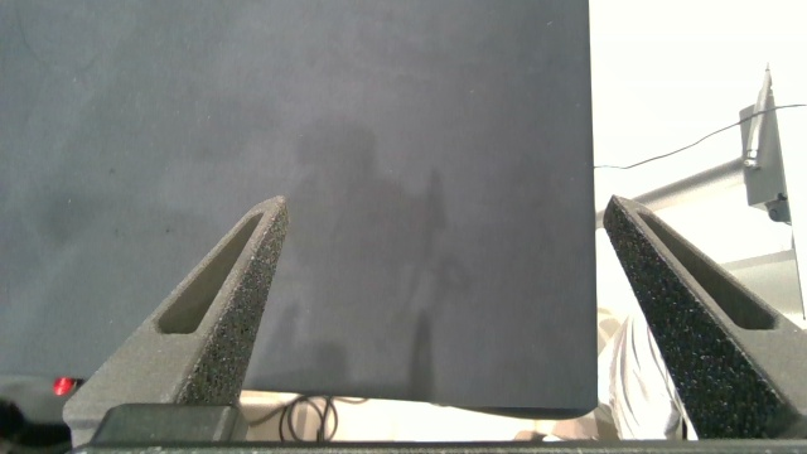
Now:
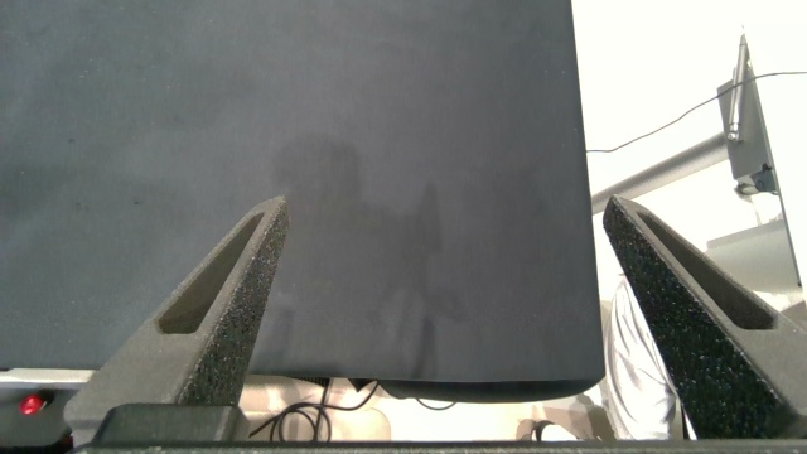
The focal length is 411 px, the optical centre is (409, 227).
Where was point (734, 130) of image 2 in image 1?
[752, 157]
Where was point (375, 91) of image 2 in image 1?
[392, 124]
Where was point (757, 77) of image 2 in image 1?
[778, 107]
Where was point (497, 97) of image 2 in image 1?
[510, 131]
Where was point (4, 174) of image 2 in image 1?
[53, 202]
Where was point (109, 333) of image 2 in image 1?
hidden
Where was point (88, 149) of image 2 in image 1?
[126, 179]
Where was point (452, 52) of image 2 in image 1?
[468, 85]
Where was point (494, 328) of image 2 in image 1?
[495, 357]
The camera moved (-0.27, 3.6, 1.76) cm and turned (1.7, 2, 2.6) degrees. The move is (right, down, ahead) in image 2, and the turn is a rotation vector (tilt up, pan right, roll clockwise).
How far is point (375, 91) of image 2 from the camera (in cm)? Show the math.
In image 1: (392, 124)
Lens distortion: small
With the camera's turn undone = (392, 124) rotated by (-1.7, -2, -2.6) degrees = (373, 138)
Disparity in y = 138 - 91 = 47 px
Pixels from centre = 138 - 227 = -89 px
Depth = (focal length * move down - pixels from centre * move ahead) / disparity = (411 * 3.6 - (-89) * 1.76) / 47 = (1479.6 - (-156.64)) / 47 = 1636.24 / 47 = 34.8 cm
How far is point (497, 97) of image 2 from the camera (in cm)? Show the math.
In image 1: (510, 131)
Lens distortion: small
With the camera's turn undone = (510, 131) rotated by (-1.7, -2, -2.6) degrees = (490, 140)
Disparity in y = 140 - 97 = 43 px
Pixels from centre = 140 - 227 = -87 px
Depth = (focal length * move down - pixels from centre * move ahead) / disparity = (411 * 3.6 - (-87) * 1.76) / 43 = (1479.6 - (-153.12)) / 43 = 1632.72 / 43 = 38.0 cm
